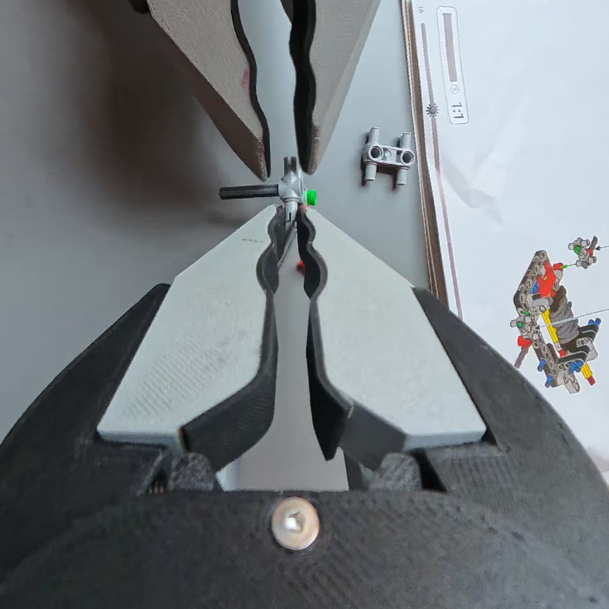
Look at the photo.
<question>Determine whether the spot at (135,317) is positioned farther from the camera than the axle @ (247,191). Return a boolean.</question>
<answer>False</answer>
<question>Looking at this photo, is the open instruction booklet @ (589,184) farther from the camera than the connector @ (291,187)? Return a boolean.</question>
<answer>True</answer>
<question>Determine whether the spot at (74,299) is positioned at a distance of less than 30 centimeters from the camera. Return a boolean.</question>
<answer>True</answer>
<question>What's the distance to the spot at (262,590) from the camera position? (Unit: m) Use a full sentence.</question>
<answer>Along the camera's viewing axis, the spot at (262,590) is 0.049 meters out.</answer>
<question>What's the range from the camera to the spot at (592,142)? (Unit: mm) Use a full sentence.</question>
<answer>Seen from the camera, the spot at (592,142) lies at a depth of 210 millimeters.</answer>
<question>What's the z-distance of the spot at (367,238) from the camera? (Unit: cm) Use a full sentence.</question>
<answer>The spot at (367,238) appears at a camera distance of 18.8 centimeters.</answer>
